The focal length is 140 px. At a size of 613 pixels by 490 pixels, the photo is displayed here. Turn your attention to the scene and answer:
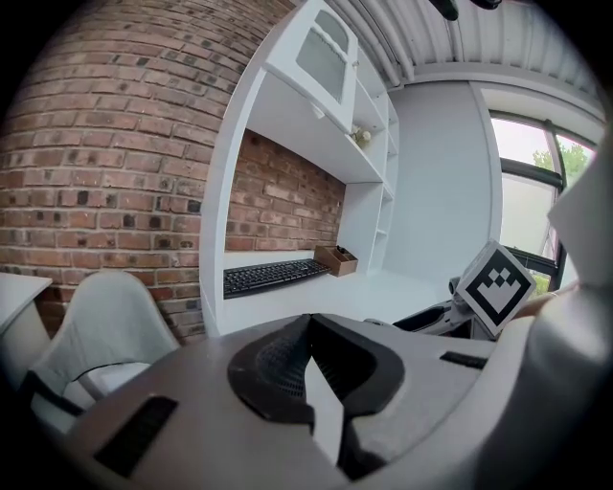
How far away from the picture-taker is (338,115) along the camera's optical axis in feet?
1.035

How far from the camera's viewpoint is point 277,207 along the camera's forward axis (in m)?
0.628

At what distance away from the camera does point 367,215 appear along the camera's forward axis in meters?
0.746

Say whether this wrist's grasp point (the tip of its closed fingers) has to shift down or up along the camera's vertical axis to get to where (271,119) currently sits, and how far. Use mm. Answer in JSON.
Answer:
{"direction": "up", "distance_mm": 422}

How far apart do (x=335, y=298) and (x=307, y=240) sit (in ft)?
1.396

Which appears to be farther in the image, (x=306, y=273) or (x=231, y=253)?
(x=306, y=273)

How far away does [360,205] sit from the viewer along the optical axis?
77.2cm

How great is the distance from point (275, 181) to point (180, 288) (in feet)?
1.840

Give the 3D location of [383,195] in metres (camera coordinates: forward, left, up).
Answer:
(0.847, -0.491, 0.310)

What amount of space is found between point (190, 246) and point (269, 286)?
307mm

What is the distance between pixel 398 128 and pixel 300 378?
1460mm

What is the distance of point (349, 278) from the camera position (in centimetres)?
66.7

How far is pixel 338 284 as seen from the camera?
0.563m

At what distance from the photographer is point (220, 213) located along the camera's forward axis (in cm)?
20.5

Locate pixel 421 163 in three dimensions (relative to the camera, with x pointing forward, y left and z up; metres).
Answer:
(0.788, -0.807, 0.569)

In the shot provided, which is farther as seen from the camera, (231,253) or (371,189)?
(371,189)

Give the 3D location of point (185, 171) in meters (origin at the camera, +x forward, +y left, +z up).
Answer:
(0.350, 0.384, 0.227)

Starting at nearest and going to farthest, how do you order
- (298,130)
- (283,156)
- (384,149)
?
(298,130)
(283,156)
(384,149)

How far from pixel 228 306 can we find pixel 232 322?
5.5cm

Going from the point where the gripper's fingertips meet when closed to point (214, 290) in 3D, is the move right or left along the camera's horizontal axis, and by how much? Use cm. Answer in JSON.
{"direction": "left", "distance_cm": 17.2}

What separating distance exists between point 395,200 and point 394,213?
95mm

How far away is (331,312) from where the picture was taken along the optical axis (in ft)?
1.169

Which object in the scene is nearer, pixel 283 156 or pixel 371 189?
pixel 283 156

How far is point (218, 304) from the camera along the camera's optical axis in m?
0.226

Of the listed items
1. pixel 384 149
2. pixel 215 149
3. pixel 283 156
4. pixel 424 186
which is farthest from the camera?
pixel 424 186

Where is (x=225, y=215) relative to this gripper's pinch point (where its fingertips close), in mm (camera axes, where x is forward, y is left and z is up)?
(101, 138, 98)

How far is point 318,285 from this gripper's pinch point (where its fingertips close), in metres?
0.426
